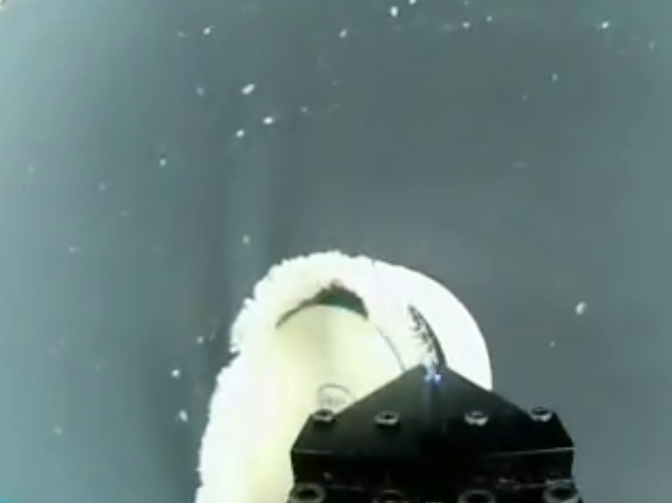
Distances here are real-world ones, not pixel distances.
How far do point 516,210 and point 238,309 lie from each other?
11.1 cm

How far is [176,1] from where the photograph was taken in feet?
0.653

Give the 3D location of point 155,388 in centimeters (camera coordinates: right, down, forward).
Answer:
(-8.5, 6.3, 19.1)

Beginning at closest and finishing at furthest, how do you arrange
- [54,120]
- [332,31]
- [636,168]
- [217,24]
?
[636,168]
[332,31]
[217,24]
[54,120]

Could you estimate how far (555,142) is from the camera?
0.138 metres

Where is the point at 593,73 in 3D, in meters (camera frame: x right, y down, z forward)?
(0.090, -0.063, 0.133)

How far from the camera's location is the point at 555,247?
0.451 ft

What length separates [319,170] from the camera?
166 mm

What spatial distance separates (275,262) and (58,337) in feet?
0.495

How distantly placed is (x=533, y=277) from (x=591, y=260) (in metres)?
0.021

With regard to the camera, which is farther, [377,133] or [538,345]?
[377,133]

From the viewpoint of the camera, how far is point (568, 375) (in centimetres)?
13.5

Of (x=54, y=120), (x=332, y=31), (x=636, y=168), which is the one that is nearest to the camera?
(x=636, y=168)

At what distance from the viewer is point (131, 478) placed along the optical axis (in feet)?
0.654

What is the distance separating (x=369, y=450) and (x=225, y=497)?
0.052 meters

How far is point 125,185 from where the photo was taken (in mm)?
201

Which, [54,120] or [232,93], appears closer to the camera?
[232,93]

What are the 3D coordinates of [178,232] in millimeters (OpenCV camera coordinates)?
(-68, -7, 188)

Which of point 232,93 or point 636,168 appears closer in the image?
point 636,168

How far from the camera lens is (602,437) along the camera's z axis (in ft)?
0.424

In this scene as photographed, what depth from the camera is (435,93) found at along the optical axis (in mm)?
152

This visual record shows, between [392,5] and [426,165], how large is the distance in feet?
0.224

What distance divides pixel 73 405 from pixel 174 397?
8.5cm
